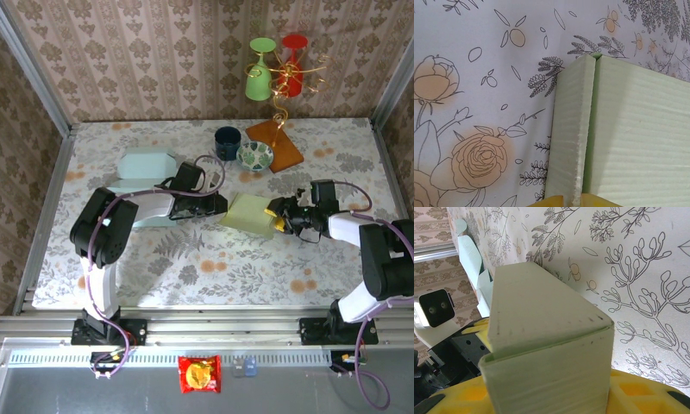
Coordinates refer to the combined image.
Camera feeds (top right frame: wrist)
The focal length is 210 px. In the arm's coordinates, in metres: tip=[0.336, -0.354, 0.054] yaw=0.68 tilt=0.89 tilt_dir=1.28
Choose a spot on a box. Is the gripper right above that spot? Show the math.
Box: pixel (653, 134)
Where the gripper would land: (572, 205)
Offset right in the image: about 0.049 m
Offset up in the image: about 0.031 m
Image right, in the arm's axes = (cos(yaw), sin(yaw)) = (cos(0.68), sin(0.68)) = (0.778, 0.629)
Image up, in the arm's axes = (-sin(yaw), cos(yaw)) = (-0.629, 0.778)
Move = offset right * image right + offset up * image up = 0.049 * (0.778, 0.629) + 0.031 * (-0.629, 0.778) = (0.019, 0.055) m
Target = tip + move = (0.336, -0.354) + (0.019, 0.055) = (0.355, -0.299) m
Distance to move = sqrt(0.019^2 + 0.055^2) = 0.058 m
Lined up (within 0.02 m)? 0.058 >= 0.02, so no
